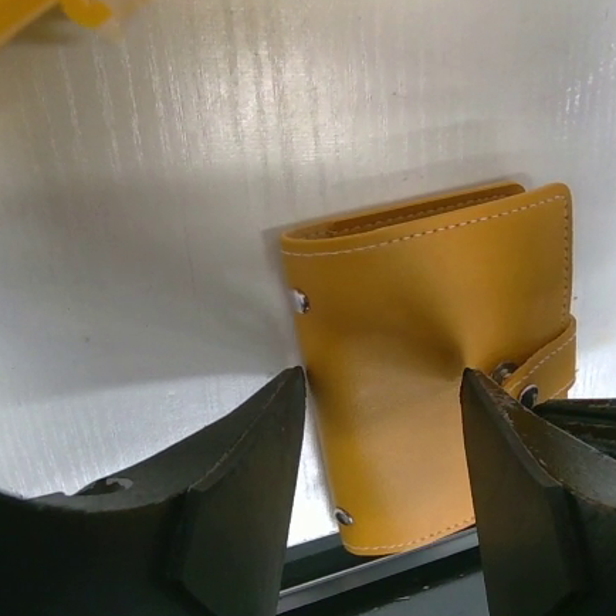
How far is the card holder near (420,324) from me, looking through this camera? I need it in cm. ~14.3 cm
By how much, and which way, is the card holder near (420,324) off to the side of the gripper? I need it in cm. Right by 1.0 cm
